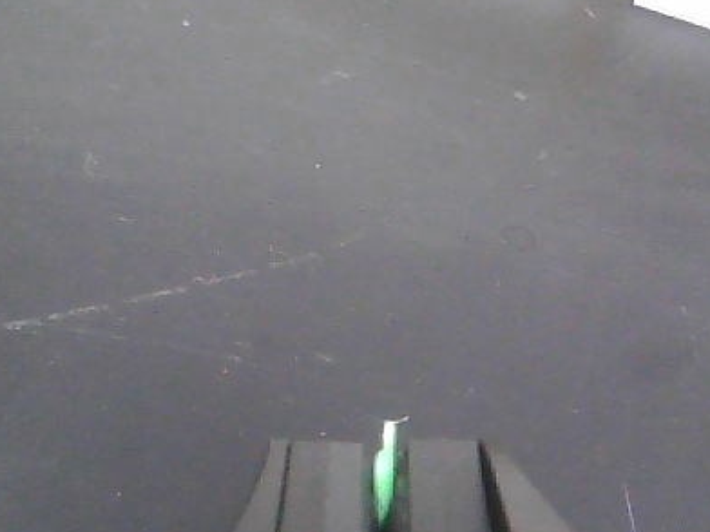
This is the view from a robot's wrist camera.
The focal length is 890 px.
Pixel (460, 203) — depth (cm)?

29.7 centimeters.

Give me the range from the camera to pixel (555, 55). In cm, please.

36.8 centimeters.

What's the range from the camera to pixel (511, 514) (cm)?

9.4 centimeters.

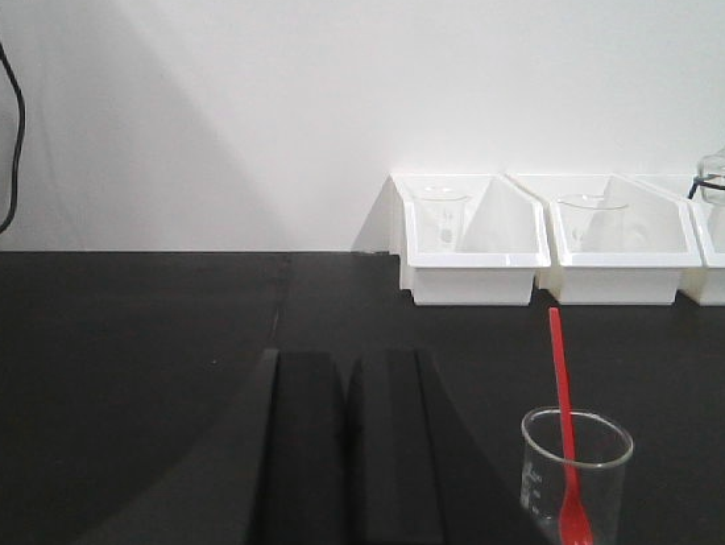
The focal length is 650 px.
Pixel (116, 143) — depth (cm)?

84.0 centimeters.

Give me the range from the camera to pixel (342, 473). In cm, please.

8.7 centimeters.

What's the range from the camera to pixel (214, 65) (cm)?

81.7 centimeters.

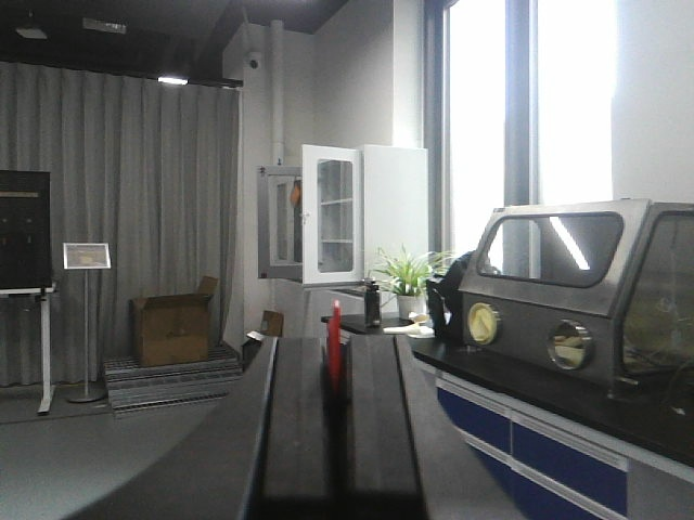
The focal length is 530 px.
Pixel (331, 163) — depth (cm)?

290.6 centimeters.

Give me the range from the camera to pixel (667, 414). In cm, please.

133.3 centimeters.

What's the range from the camera to pixel (667, 37) (cm)?

202.3 centimeters.

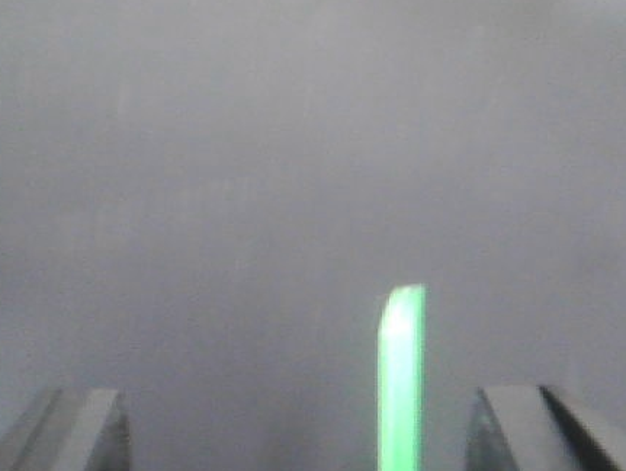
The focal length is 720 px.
Pixel (16, 92) — depth (cm)?

28.8 centimeters.

Give me the range from the camera to pixel (175, 105). In cm, please.

29.1 centimeters.

What's the range from the camera to pixel (378, 87) (cm)?

31.0 centimeters.

